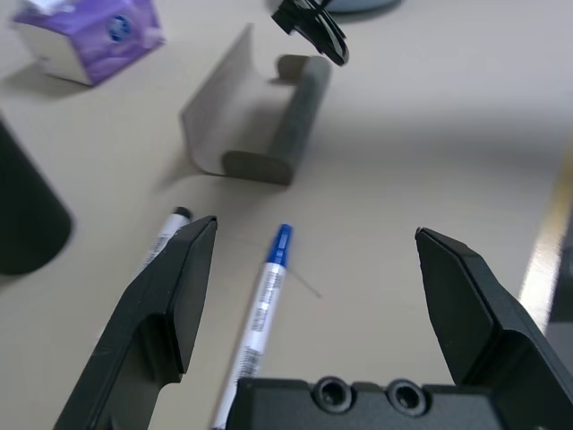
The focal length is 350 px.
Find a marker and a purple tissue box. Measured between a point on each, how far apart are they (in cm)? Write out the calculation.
Marker: at (271, 279), depth: about 21.2 cm
Purple tissue box: at (82, 44), depth: about 36.3 cm
Offset in the image plane: about 29.7 cm
Depth offset = 36.3 - 21.2 = 15.1 cm
Straight-line distance = sqrt(offset in the image plane^2 + depth offset^2) = sqrt(29.7^2 + 15.1^2) = 33.3 cm
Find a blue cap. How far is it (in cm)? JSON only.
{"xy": [279, 250], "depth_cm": 22.8}
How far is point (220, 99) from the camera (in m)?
0.314
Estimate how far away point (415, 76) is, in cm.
36.5
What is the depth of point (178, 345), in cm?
8.3
